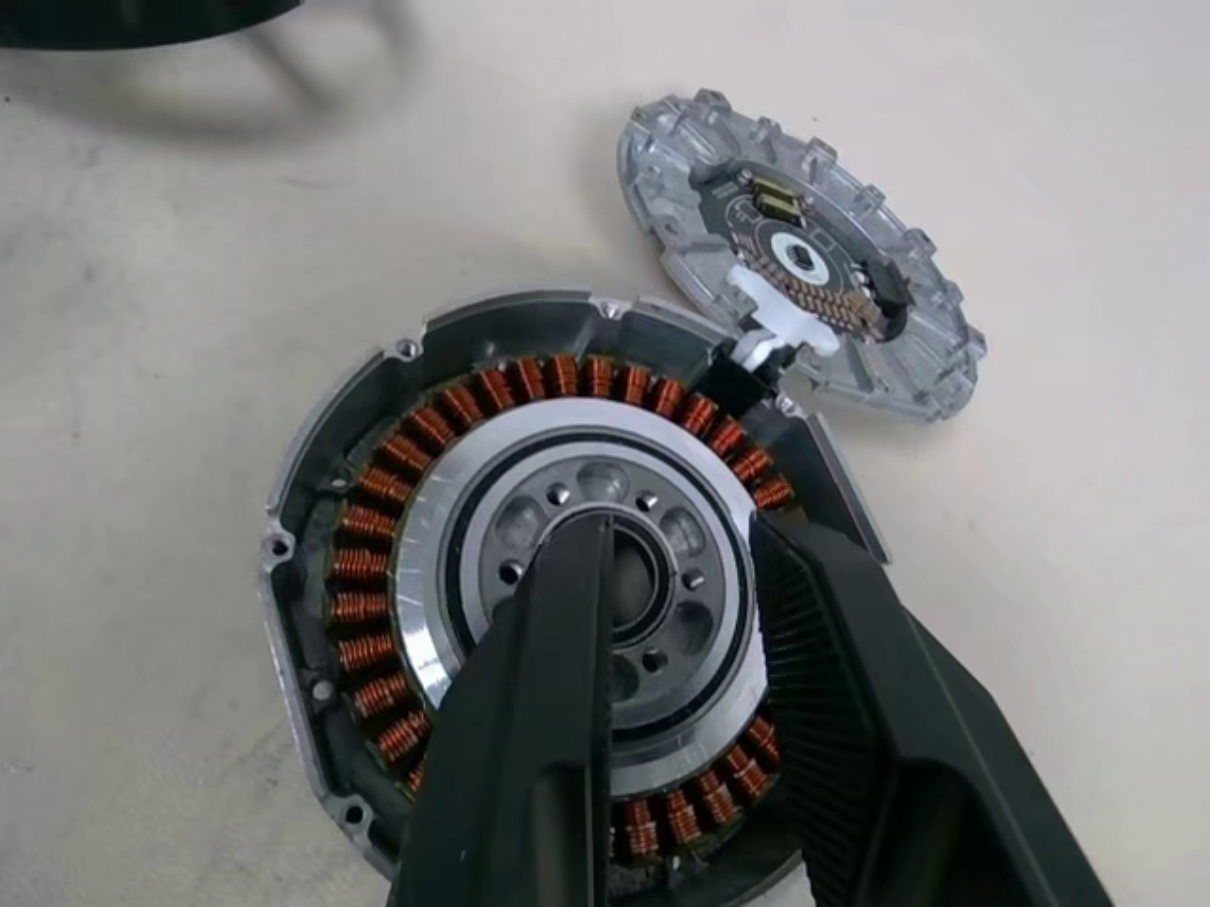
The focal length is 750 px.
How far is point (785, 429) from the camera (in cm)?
13.2
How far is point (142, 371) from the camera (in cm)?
12.3
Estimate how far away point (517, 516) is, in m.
0.111
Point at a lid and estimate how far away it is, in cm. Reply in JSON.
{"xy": [787, 250], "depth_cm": 16.4}
